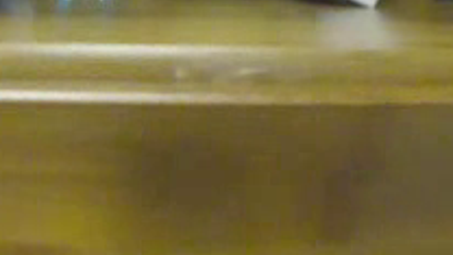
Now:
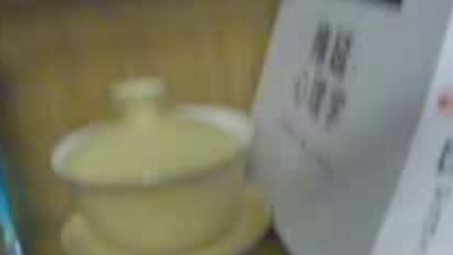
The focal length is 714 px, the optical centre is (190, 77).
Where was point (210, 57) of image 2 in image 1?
out of view
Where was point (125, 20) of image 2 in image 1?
out of view
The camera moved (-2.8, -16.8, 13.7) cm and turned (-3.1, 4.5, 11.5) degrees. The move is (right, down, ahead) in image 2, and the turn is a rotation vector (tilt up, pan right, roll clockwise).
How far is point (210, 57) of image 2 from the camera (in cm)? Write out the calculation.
In image 1: out of view, so can't triangulate
Depth: about 35.2 cm
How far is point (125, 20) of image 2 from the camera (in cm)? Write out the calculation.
In image 1: out of view, so can't triangulate
Depth: about 34.4 cm
